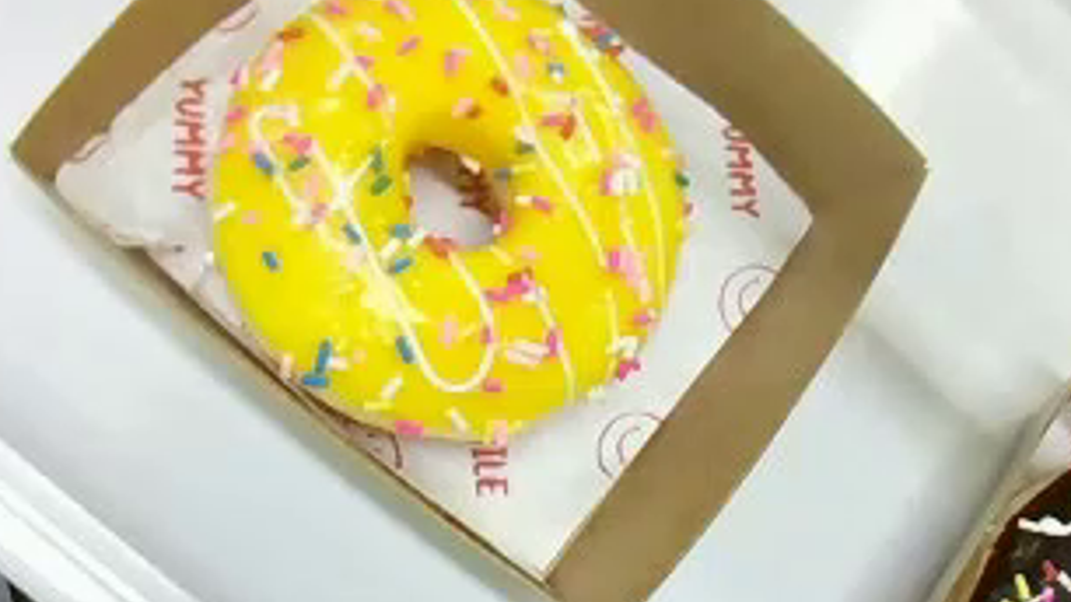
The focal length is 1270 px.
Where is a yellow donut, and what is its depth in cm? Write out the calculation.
Location: (432, 337)
Edge pixels: (242, 313), (642, 97)
Size in pixels = sqrt((642 - 242)^2 + (313 - 97)^2) = 455 px
Actual size ≈ 8.8 cm
Distance from the camera = focal length * actual size / size in pixels = 1270 * 8.8 / 455 = 24.6 cm
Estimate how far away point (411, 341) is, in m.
0.22
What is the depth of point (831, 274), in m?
0.26
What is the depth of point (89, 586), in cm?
21.7
